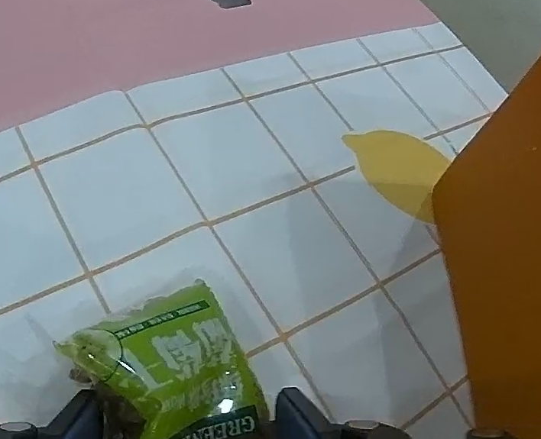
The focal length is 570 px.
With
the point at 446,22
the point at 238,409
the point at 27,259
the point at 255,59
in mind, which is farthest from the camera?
the point at 446,22

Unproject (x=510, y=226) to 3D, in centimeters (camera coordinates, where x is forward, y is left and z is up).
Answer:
(19.0, -8.5, -0.1)

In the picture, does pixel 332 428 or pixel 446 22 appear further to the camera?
pixel 446 22

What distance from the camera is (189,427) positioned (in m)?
0.133

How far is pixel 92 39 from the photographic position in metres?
0.237

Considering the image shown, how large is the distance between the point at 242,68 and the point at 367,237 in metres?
0.096

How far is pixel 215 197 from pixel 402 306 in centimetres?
8.1

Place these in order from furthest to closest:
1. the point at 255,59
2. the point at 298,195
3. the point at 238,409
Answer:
the point at 255,59 > the point at 298,195 > the point at 238,409

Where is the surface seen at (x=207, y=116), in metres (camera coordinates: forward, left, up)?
(0.230, 0.025, 0.042)

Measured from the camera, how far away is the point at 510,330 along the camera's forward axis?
184 mm

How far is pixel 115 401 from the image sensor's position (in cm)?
13.0

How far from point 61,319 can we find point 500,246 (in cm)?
15.3

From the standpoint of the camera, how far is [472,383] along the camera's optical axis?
0.198 meters

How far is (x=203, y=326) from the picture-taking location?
0.490ft

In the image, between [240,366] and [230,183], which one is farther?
[230,183]

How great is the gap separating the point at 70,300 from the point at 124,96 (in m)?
0.092

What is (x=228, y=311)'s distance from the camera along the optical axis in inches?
7.33

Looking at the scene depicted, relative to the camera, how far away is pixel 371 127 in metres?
0.256

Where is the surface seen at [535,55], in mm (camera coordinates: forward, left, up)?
(351, -184, 114)

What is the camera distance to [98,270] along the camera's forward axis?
0.590 ft

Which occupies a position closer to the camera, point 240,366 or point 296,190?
point 240,366

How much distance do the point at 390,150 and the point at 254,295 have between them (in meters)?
0.101

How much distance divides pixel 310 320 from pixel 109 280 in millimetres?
69
